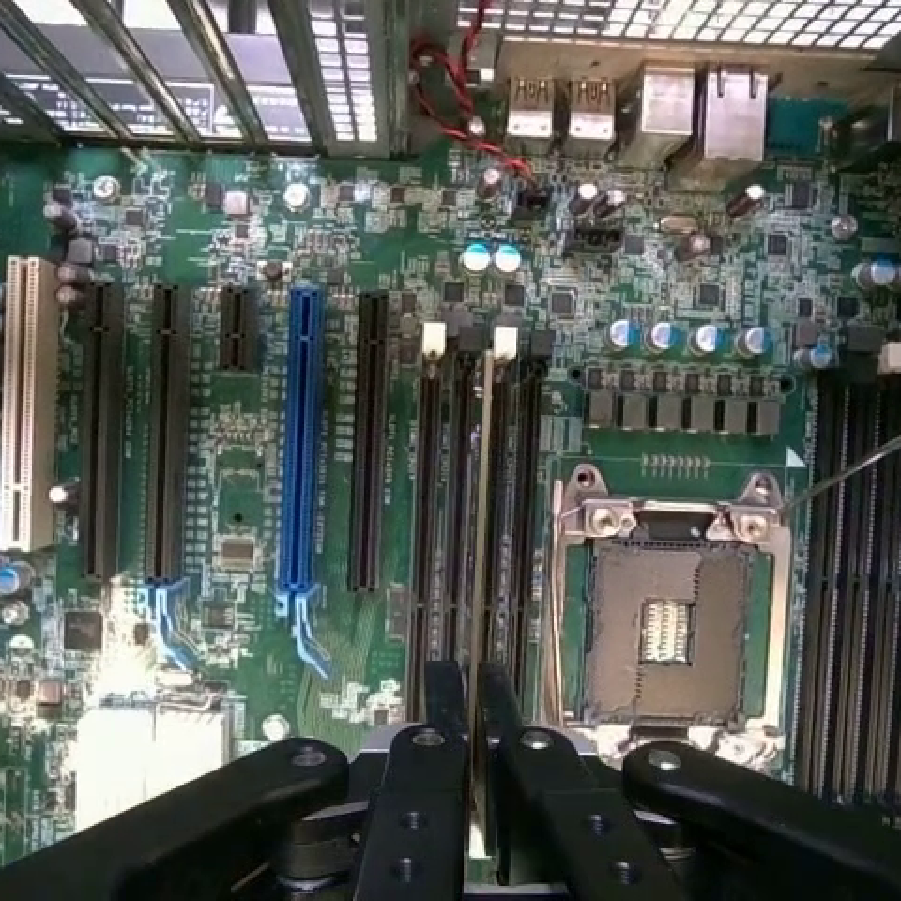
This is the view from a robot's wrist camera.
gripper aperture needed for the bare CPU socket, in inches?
1.9 in

